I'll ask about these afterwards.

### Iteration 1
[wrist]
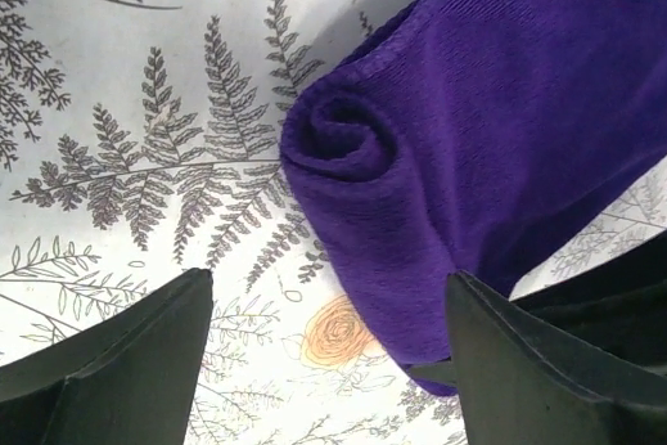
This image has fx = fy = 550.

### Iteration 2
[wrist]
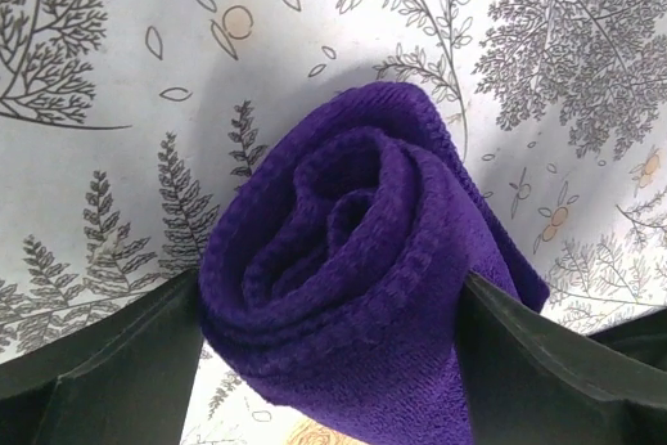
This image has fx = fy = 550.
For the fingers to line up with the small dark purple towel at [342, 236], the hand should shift 0.004 metres right.

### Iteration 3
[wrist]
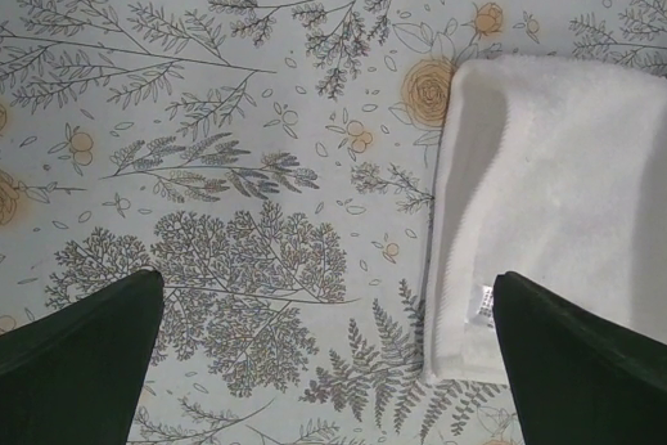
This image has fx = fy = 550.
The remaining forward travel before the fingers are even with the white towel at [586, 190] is 0.148 metres.

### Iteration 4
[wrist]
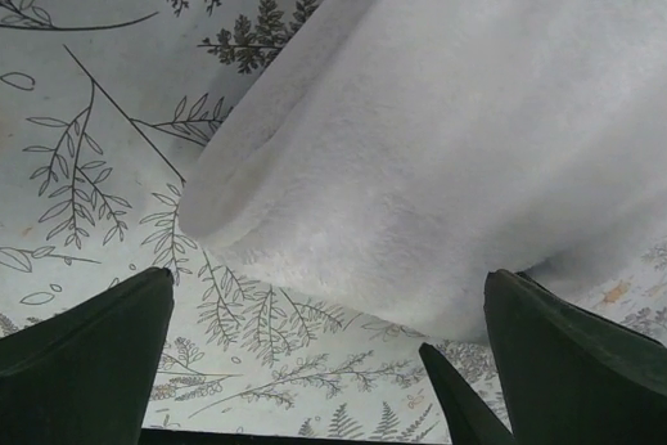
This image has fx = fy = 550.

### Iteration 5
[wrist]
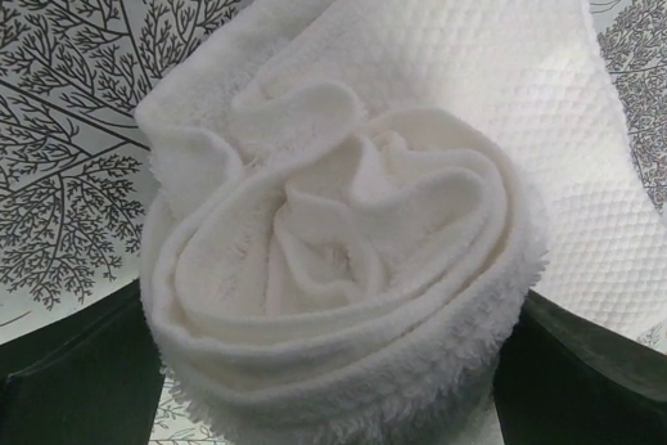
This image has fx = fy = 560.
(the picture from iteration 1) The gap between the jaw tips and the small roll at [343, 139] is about 0.045 metres.
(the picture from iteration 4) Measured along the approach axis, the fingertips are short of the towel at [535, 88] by 0.060 metres.
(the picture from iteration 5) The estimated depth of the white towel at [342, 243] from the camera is 0.103 metres.
